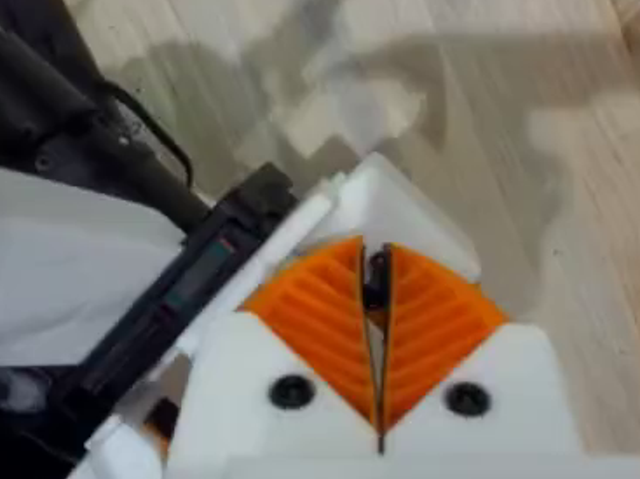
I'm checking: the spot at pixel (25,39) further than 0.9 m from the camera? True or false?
false
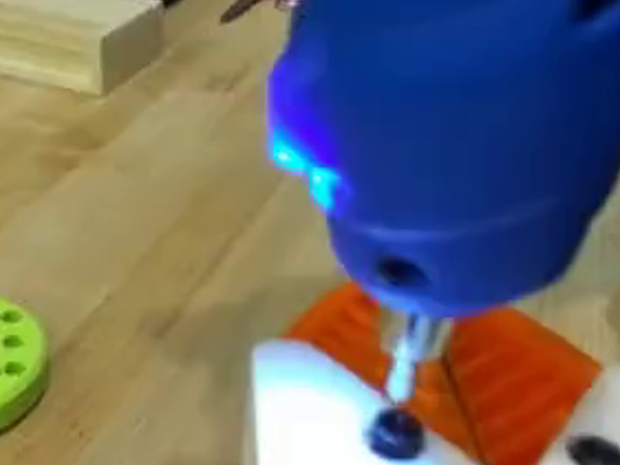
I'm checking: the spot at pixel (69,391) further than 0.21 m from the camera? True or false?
true
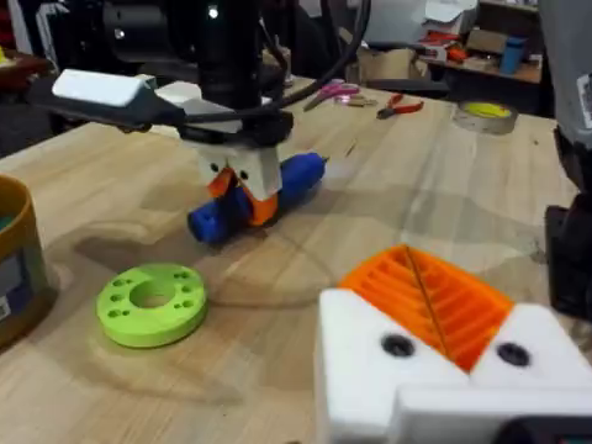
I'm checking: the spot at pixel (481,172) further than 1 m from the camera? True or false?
false
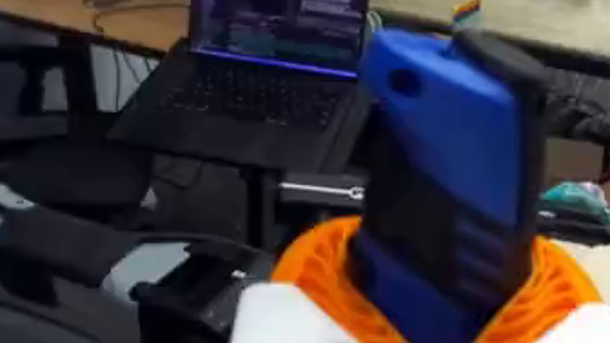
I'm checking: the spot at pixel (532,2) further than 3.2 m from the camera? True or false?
false
